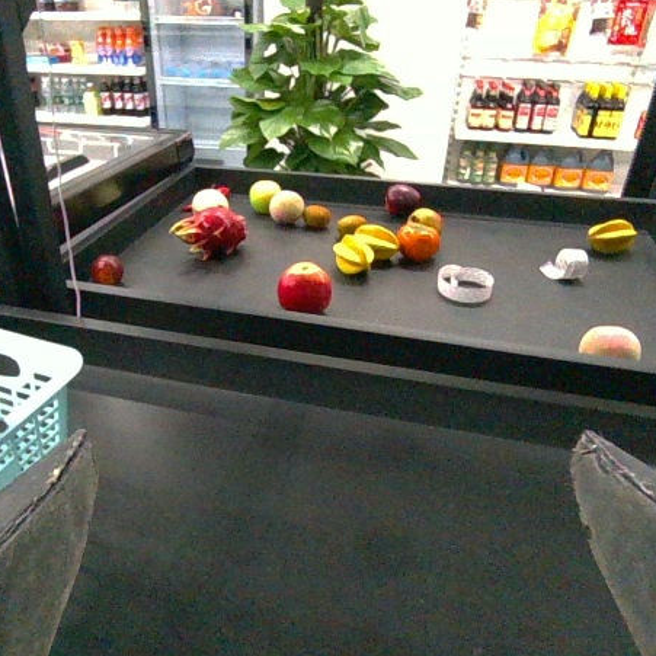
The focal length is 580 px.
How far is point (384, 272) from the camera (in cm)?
115.3
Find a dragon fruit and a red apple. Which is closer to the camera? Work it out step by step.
Dragon fruit: at (213, 229), depth ≈ 118.4 cm
Red apple: at (304, 287), depth ≈ 98.6 cm
Depths: 98.6 < 118.4
Closer to the camera: red apple
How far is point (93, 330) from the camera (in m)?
0.86
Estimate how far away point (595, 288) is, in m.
1.08
